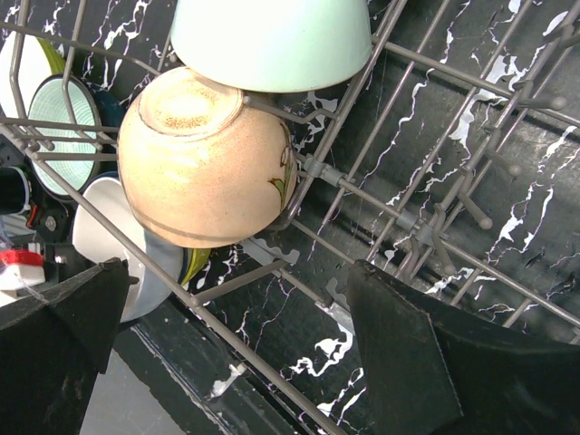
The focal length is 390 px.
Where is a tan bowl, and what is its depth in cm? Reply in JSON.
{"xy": [205, 149], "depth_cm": 20.1}
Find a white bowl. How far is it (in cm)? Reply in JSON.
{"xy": [266, 45], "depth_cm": 19.2}
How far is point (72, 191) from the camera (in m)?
0.229
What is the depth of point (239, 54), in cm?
19.6
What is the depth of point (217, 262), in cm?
38.3
